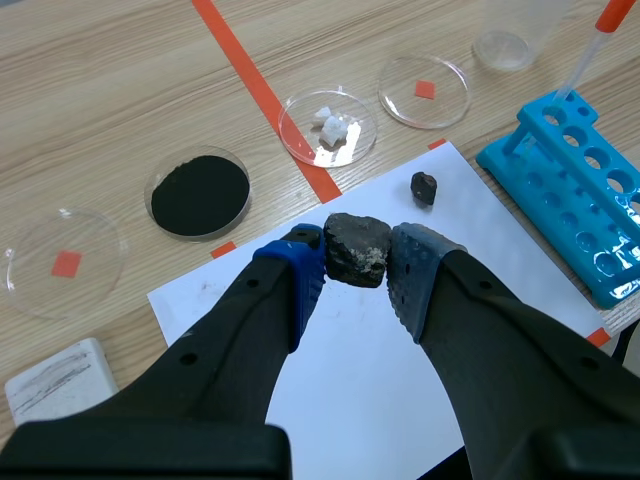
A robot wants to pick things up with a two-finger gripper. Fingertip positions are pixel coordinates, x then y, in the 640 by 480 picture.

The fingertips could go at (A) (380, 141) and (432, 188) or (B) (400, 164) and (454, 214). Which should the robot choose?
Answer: B

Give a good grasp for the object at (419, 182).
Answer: [[396, 182], [446, 203]]

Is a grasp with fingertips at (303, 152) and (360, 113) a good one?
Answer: Yes

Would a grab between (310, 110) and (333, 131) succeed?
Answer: No

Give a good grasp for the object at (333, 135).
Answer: [[306, 111], [352, 148]]

